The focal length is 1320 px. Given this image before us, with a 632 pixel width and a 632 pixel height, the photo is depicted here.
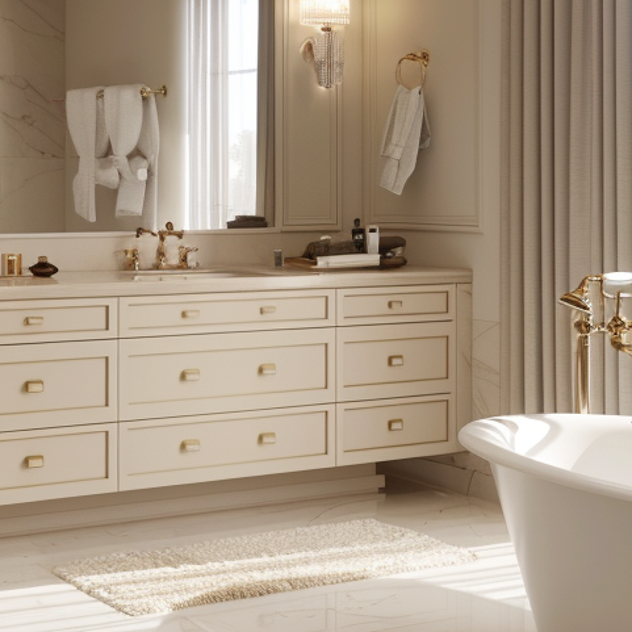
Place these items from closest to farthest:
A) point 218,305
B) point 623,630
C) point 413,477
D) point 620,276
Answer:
1. point 623,630
2. point 620,276
3. point 218,305
4. point 413,477

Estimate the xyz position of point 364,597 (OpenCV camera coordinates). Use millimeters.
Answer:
(130, 783, 3844)

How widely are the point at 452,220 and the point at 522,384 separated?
2.24 feet

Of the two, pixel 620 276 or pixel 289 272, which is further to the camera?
pixel 289 272

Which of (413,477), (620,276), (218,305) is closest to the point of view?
(620,276)

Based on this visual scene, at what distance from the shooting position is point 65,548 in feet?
13.9

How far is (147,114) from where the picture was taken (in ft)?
15.8

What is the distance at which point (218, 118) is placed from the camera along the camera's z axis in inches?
196

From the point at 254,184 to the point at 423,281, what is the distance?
2.50ft

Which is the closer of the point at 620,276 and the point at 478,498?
the point at 620,276

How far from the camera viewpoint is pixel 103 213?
4.75 m

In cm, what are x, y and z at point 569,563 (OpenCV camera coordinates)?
(56, 55, 312)

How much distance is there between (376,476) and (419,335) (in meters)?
0.60

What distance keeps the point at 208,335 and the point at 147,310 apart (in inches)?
9.7

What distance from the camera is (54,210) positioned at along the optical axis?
464 cm

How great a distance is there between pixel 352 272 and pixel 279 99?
800 millimetres

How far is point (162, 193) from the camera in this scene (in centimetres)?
487

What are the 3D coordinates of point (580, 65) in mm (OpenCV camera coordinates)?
(888, -849, 4521)

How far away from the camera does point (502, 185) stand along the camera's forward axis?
4882 mm

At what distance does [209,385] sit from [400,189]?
1.21 meters

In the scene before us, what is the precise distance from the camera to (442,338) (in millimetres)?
5009

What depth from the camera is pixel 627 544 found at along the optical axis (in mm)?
2957

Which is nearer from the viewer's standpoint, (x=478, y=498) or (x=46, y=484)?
(x=46, y=484)
